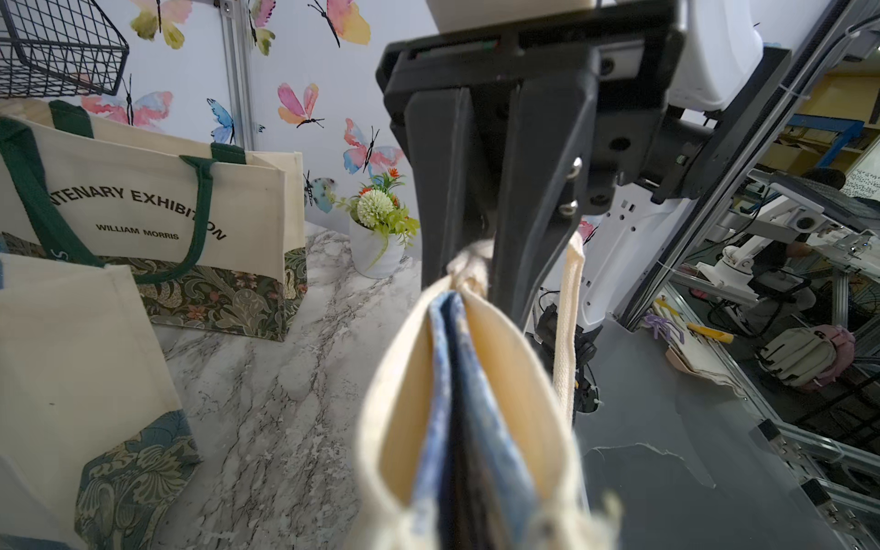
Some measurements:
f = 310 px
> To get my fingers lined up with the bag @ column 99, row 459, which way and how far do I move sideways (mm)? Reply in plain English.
To line the gripper up with the bag @ column 99, row 459, it needs to move 257 millimeters left.
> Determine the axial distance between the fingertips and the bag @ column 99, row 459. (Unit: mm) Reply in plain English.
Looking down the gripper's axis, the fingertips are behind the bag @ column 99, row 459 by 86 millimeters.
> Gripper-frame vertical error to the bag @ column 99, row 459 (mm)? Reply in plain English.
In the gripper's frame, the bag @ column 99, row 459 sits relative to its pointing line, up or down, at 126 millimeters down.
